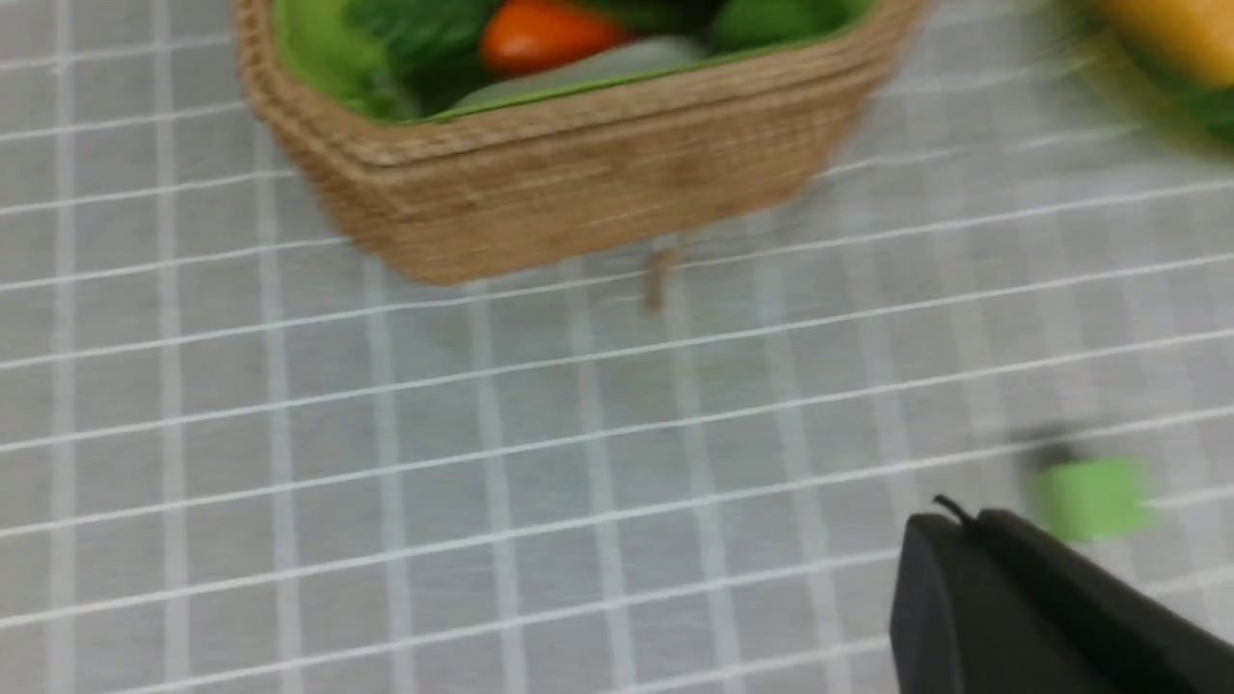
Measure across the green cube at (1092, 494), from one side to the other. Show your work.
Physical size ≈ 3.3 cm
Edge pixels: (1086, 461), (1100, 537)
Size in pixels = sqrt((1100 - 1086)^2 + (537 - 461)^2) = 77 px
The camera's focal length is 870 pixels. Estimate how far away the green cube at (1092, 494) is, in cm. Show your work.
Distance = focal length * physical size / size in pixels = 870 * 3.3 / 77 = 37.3 cm
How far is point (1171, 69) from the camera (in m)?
0.445
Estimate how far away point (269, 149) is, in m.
0.437
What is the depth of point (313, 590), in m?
0.394
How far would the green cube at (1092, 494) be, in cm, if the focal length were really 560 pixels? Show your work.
Distance = focal length * physical size / size in pixels = 560 * 3.3 / 77 = 24.0 cm
